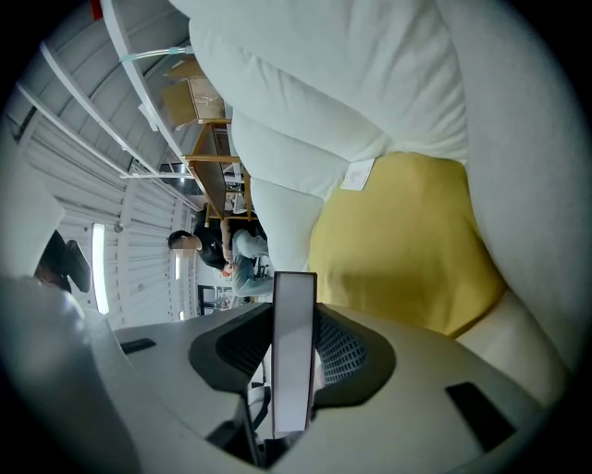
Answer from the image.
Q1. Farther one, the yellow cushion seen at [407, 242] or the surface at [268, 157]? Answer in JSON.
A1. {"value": "surface at [268, 157]"}

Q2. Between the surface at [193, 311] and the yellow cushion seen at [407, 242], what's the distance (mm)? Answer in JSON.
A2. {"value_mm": 5839}

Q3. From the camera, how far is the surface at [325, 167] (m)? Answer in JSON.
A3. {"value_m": 0.292}

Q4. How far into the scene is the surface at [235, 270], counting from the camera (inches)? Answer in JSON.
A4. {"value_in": 47.0}

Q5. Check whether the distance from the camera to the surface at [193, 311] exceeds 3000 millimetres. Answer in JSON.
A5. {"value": true}

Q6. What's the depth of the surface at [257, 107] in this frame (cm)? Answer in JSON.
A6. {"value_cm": 19.7}

